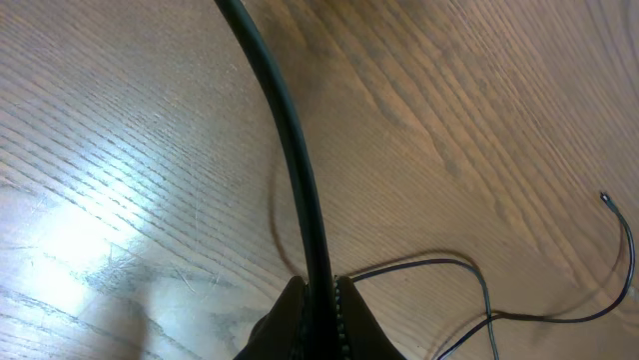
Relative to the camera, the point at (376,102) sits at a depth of 26 centimeters.
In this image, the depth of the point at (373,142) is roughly 27 centimeters.
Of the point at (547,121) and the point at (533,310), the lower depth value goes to the point at (547,121).
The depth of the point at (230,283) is 26 centimeters.
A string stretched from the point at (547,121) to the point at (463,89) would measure 11 centimeters.
